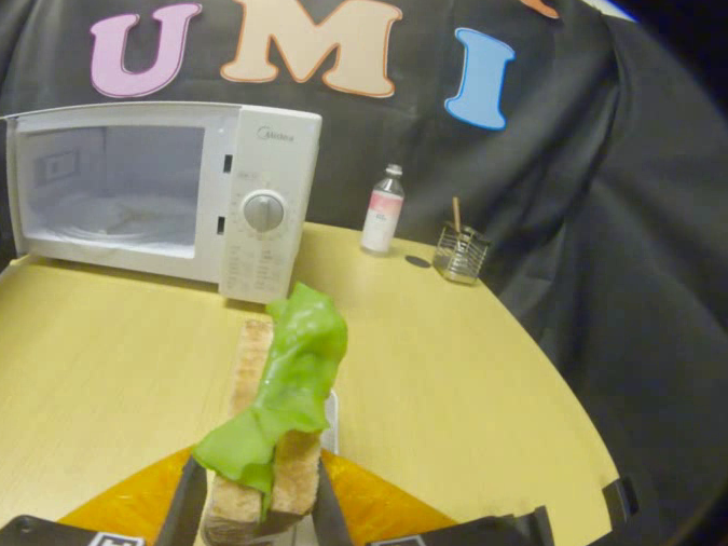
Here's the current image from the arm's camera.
Query: How much distance separates the camera from the spot at (41,254)? Tell me briefly.
Result: 32.5 cm, roughly.
Query: How far is the spot at (41,254) from the spot at (239,172)? Tell me briefly.
Result: About 32.9 cm.
Query: Which is nearer to the camera, would you say: the spot at (239,172) or the spot at (393,229)? Answer in a sentence.
Result: It looks like the spot at (239,172) is nearer.
Query: closer to camera: the spot at (207,235) or the spot at (71,335)? Answer in a sentence.
Result: The spot at (71,335) is nearer.
Query: For this image, determine the depth of the spot at (225,366). Tell me briefly.
Result: Estimated at 29.2 cm.
Query: Camera distance of the spot at (32,382)? Tell me briefly.
Result: Looks like 17.7 cm.
Query: What is the distance between the spot at (393,229) and the spot at (32,382), measured point to point? Tell me briefly.
Result: 63.4 cm or so.
